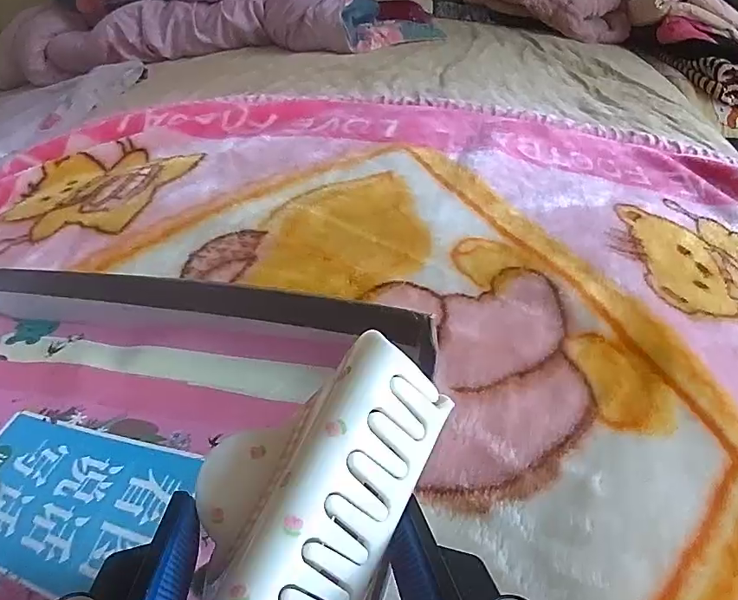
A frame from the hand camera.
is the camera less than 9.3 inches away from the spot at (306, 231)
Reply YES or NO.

NO.

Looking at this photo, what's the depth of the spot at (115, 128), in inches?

It's about 22 inches away.

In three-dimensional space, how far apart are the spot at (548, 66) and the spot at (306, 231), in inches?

They're about 31 inches apart.

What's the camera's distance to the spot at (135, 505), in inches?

8 inches, roughly.

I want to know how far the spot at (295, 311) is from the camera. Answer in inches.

Around 10 inches.

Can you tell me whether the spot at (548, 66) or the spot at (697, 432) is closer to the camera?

That would be the spot at (697, 432).

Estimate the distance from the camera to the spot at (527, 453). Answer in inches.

That's 9 inches.

